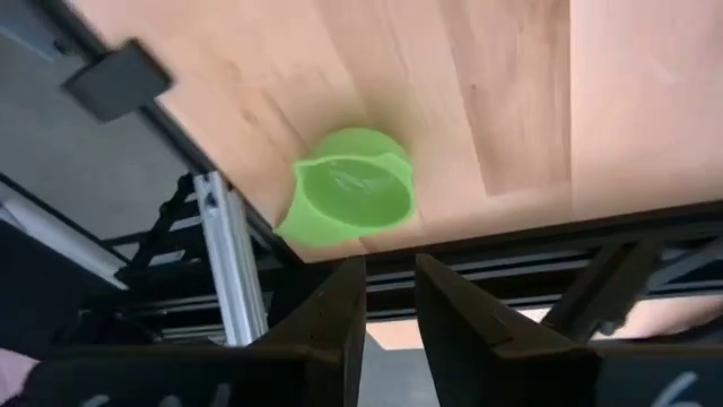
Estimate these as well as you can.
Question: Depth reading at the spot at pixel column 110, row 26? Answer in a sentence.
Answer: From the viewpoint of this photo, the spot at pixel column 110, row 26 is 164 mm away.

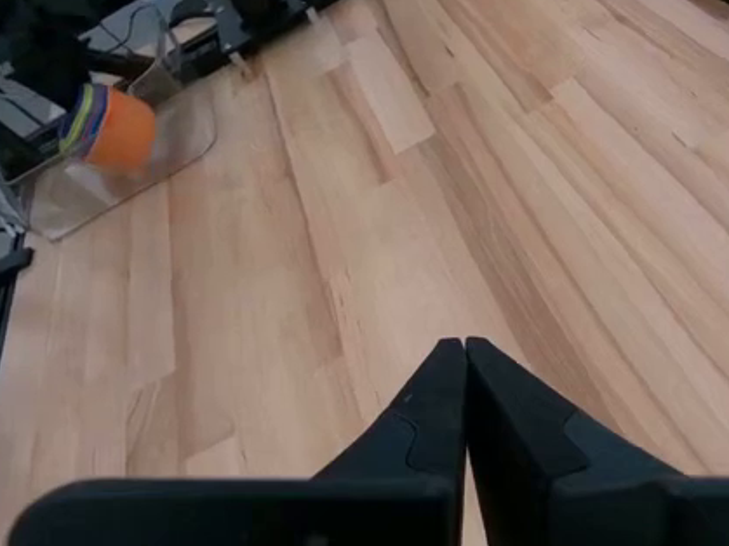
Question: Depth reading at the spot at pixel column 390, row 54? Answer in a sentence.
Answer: From the viewpoint of this photo, the spot at pixel column 390, row 54 is 583 mm away.

